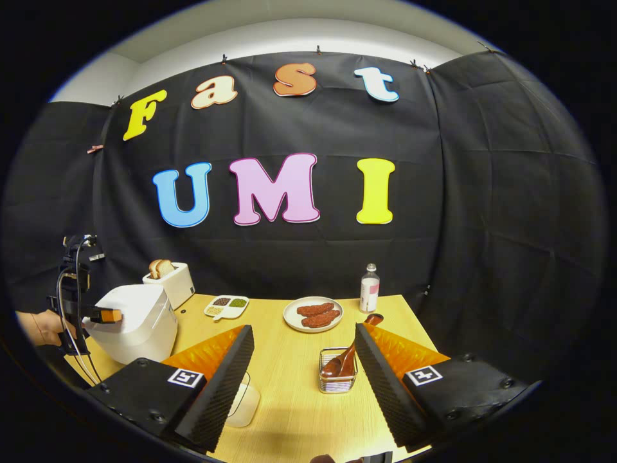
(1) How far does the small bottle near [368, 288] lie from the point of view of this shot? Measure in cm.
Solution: The camera is 60.7 centimetres from the small bottle near [368, 288].
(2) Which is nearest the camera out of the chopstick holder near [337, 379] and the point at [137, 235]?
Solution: Pretty sure it's the chopstick holder near [337, 379].
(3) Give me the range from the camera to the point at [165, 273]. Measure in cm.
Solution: Approximately 67.5 centimetres.
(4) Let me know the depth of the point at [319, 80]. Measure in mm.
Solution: Somewhere near 720 millimetres.
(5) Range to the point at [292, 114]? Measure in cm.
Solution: About 74.8 centimetres from the camera.
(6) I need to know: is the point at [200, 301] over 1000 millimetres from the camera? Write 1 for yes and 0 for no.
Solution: 0
